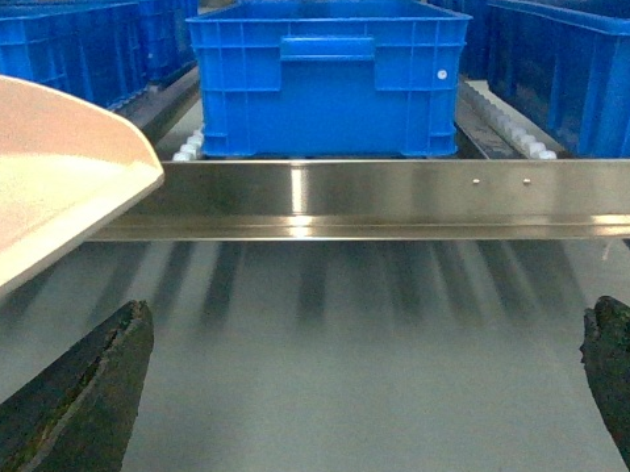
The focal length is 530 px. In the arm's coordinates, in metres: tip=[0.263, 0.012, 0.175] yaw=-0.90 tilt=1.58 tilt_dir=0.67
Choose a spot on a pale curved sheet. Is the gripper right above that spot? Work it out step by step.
Pale curved sheet: at (7, 167)
Spot straight below the gripper: below the picture
Gap right in the picture: about -0.200 m
Gap up in the picture: about 0.206 m
Picture right, in the arm's axes = (cos(yaw), sin(yaw)) = (cos(-0.90), sin(-0.90)) = (0.622, -0.783)
Picture up, in the arm's axes = (-sin(yaw), cos(yaw)) = (0.783, 0.622)
Move = gap right * picture right + gap up * picture up = -0.200 * (0.622, -0.783) + 0.206 * (0.783, 0.622) = (0.037, 0.285) m
New position = tip + move = (0.263, 0.012) + (0.037, 0.285) = (0.300, 0.297) m
Length of the move = sqrt(0.037^2 + 0.285^2) = 0.287 m
Lined up (within 0.02 m)? 0.287 >= 0.02, so no
